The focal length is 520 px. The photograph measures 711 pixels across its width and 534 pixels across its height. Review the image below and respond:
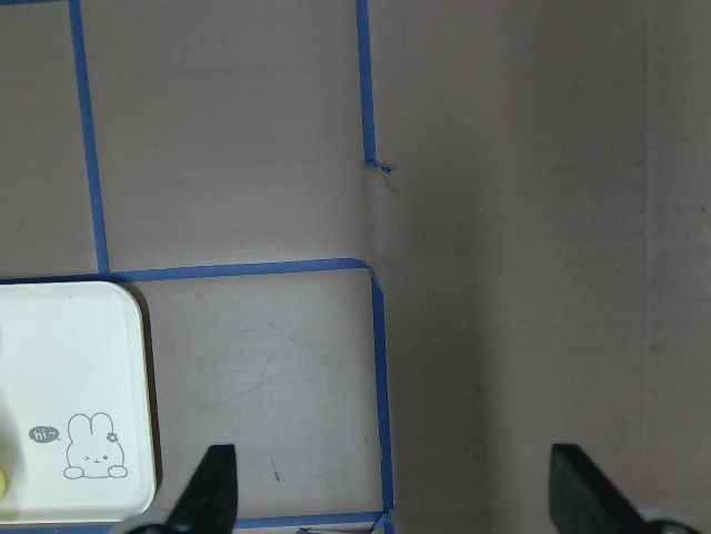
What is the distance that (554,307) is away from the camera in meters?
0.46

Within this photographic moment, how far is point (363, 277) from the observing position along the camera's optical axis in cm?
45.7

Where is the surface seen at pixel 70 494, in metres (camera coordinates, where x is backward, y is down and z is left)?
(-0.481, 0.211, 0.269)

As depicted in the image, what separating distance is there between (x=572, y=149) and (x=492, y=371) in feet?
0.68

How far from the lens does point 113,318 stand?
460 millimetres

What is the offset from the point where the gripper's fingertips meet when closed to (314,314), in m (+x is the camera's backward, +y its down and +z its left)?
(-0.301, -0.017, 0.051)

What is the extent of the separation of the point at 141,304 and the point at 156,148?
0.452 feet

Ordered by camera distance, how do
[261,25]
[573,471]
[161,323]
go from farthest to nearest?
[161,323]
[261,25]
[573,471]

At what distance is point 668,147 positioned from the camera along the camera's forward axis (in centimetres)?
44.3

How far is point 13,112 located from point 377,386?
397 mm

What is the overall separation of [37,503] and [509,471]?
44.3 cm

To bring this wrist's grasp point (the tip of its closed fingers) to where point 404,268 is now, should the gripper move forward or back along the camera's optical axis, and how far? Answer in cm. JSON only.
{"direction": "forward", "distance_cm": 29.5}

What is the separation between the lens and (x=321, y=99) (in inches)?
17.27

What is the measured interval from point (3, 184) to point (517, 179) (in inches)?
17.61

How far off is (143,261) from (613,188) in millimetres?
416

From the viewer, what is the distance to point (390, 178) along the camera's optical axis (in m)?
0.45

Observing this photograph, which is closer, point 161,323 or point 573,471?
point 573,471

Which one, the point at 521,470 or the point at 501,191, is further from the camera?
the point at 521,470

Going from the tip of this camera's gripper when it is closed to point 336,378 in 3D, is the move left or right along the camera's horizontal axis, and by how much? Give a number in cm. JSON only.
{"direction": "left", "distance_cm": 3.3}

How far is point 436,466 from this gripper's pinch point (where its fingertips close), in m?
0.35

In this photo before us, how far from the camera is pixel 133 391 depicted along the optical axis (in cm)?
46.8

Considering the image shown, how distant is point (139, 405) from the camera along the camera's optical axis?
1.539 ft

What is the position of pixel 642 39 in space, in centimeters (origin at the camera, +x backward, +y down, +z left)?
(-43.2, -19.3, -24.0)

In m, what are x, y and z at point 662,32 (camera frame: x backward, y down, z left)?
(-0.432, -0.199, -0.256)

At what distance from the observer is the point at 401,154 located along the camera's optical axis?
44.4cm

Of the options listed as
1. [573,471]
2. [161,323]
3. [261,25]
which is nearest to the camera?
[573,471]
